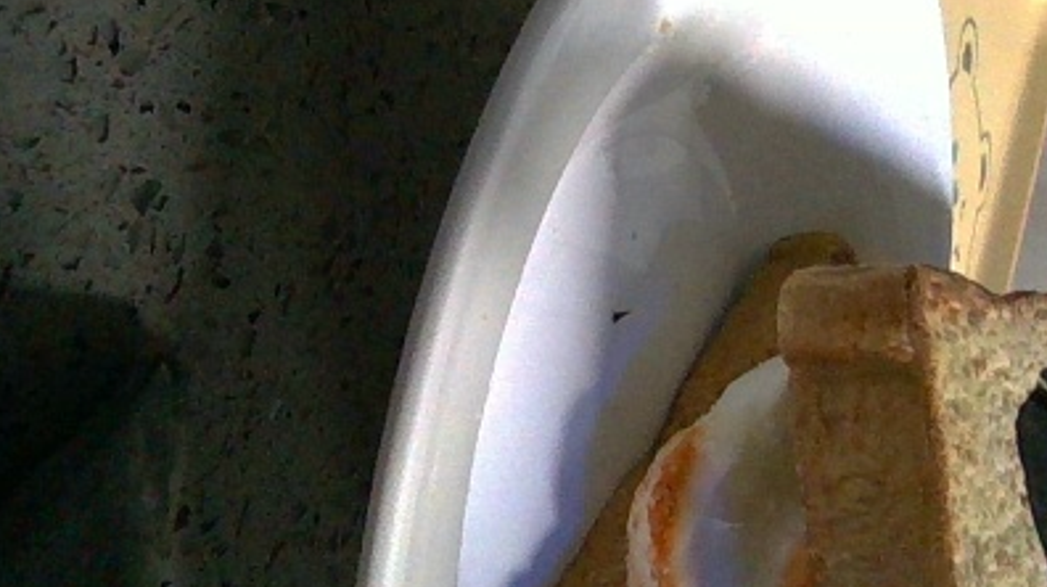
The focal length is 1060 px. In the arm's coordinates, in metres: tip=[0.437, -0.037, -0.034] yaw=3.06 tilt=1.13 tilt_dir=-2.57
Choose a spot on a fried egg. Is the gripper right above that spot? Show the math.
Fried egg: pixel (712, 583)
Going straight down, the gripper lands at: (328, 369)
Offset right in the image ≈ 0.055 m
Offset up in the image ≈ -0.034 m
Image right, in the arm's axes = (cos(yaw), sin(yaw)) = (cos(3.06), sin(3.06)) = (-0.997, 0.082)
Image up, in the arm's axes = (-sin(yaw), cos(yaw)) = (-0.082, -0.997)
Move = offset right × image right + offset up × image up = 0.055 × (-0.997, 0.082) + (-0.034) × (-0.082, -0.997) = (-0.052, 0.038) m
New position = tip + move = (0.437, -0.037) + (-0.052, 0.038) = (0.385, 0.001) m
Length of the move = √((-0.052)² + 0.038²) = 0.064 m
Lined up (within 0.02 m)? 0.064 ≥ 0.02, so no
